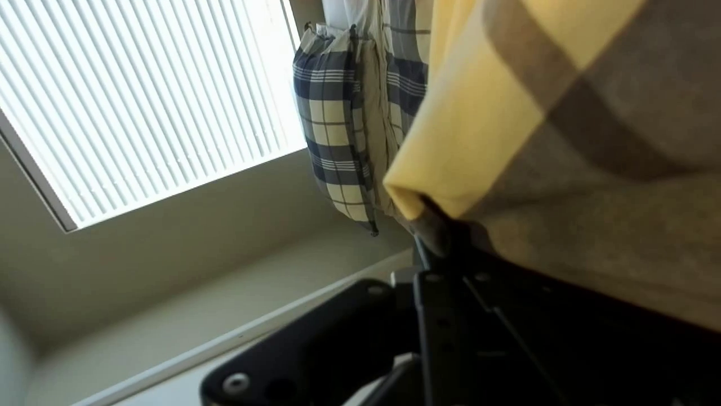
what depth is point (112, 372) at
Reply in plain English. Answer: Judging by eye, point (112, 372) is 1.70 meters from the camera.
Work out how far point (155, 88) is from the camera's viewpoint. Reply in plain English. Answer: Point (155, 88) is at a depth of 1.72 meters.
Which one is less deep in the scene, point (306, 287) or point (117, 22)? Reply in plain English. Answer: In the comparison between point (306, 287) and point (117, 22), the closer to the camera is point (117, 22).
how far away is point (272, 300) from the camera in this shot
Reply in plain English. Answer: Point (272, 300) has a depth from the camera of 1.87 meters.
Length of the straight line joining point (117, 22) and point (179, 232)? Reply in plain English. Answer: Taking depth into account, point (117, 22) and point (179, 232) are 0.91 meters apart.
